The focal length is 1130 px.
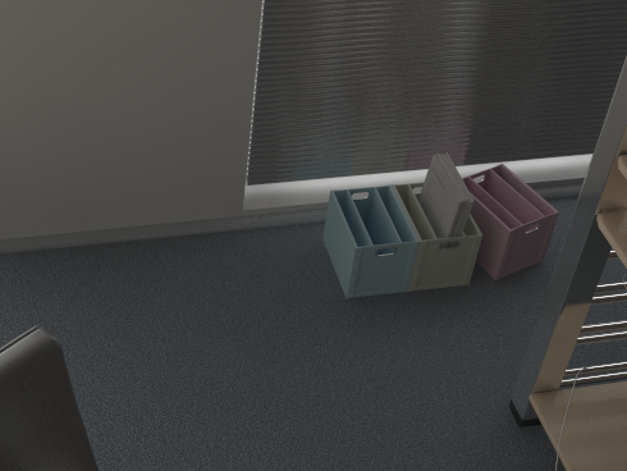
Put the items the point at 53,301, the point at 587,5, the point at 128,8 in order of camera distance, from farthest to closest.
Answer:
the point at 587,5 > the point at 53,301 > the point at 128,8

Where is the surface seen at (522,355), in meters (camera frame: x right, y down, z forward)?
(0.56, 0.32, 3.16)

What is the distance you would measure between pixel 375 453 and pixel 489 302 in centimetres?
66

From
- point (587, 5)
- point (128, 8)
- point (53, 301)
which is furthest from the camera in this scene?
point (587, 5)

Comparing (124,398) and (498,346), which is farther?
(498,346)

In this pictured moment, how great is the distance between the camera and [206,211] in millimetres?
3349

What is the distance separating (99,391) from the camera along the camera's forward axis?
2889 mm

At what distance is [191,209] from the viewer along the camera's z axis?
10.9ft

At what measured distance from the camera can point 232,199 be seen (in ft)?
11.0

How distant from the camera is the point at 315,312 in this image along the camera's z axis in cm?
318

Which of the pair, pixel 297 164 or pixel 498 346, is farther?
pixel 297 164

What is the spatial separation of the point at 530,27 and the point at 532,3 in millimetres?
83

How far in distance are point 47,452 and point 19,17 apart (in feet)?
4.66

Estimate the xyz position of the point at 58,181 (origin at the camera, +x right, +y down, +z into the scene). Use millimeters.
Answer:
(-713, -151, 3121)

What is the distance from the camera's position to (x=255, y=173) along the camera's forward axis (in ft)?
11.1

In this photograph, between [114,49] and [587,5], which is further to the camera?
[587,5]

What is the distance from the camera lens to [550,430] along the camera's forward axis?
279 cm

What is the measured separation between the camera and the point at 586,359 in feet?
10.4

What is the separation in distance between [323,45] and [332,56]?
2.0 inches

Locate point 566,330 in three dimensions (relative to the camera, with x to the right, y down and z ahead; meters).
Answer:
(0.59, 0.22, 2.74)

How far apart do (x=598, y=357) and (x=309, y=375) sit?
799mm

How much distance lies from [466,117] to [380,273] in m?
0.60

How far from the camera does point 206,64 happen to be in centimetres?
299
